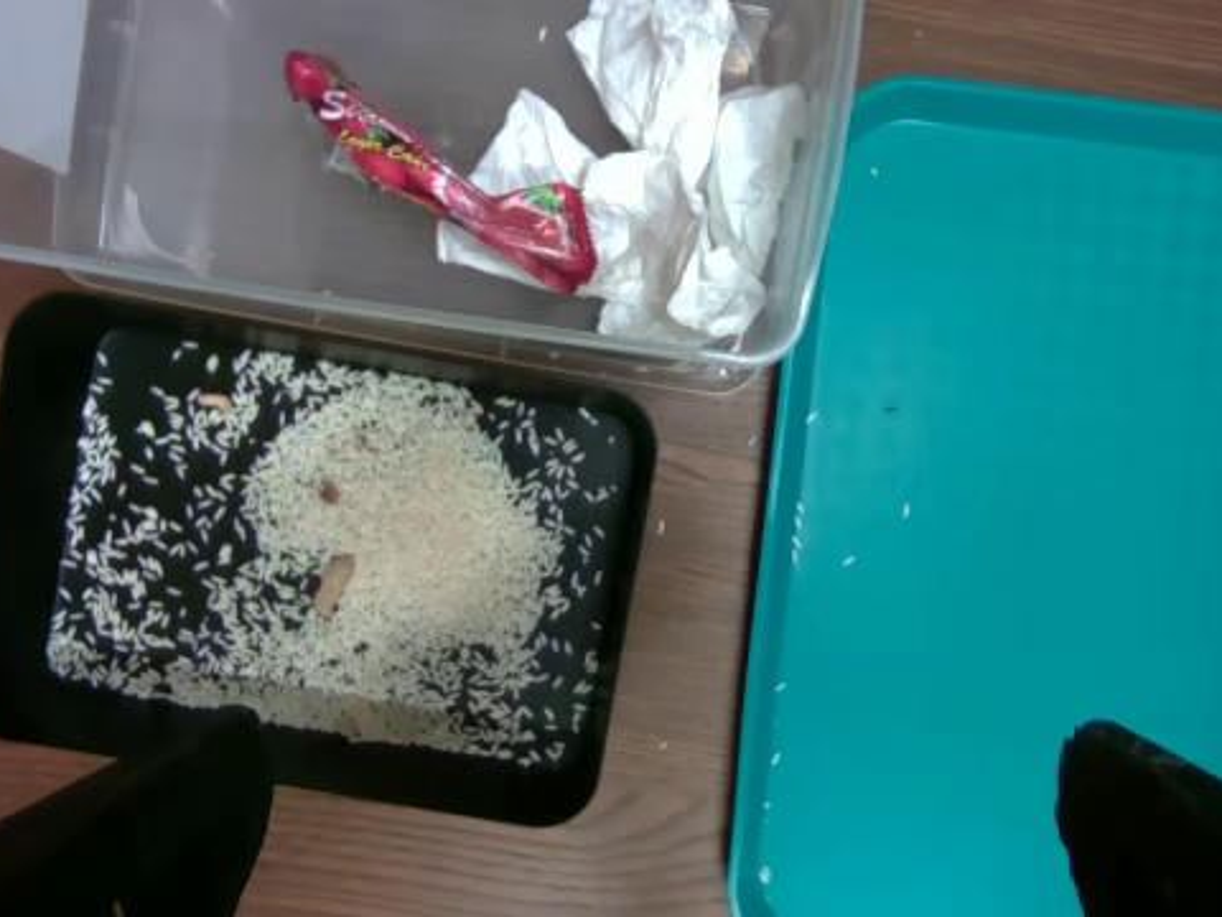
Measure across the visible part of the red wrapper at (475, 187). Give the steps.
Real span ≈ 13.4 cm
Endpoints: (287, 77), (597, 258)
Span in the image = √((597 - 287)² + (258 - 77)²) = 359 px
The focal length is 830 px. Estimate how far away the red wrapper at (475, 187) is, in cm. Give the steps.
Distance from the camera = focal length × real span / span in the image = 830 × 13.4 / 359 = 31.0 cm
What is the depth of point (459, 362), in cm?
37.6
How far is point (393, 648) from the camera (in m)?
0.38
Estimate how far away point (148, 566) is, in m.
0.37
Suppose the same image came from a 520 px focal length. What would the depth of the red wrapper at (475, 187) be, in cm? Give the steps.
Distance from the camera = focal length × real span / span in the image = 520 × 13.4 / 359 = 19.4 cm
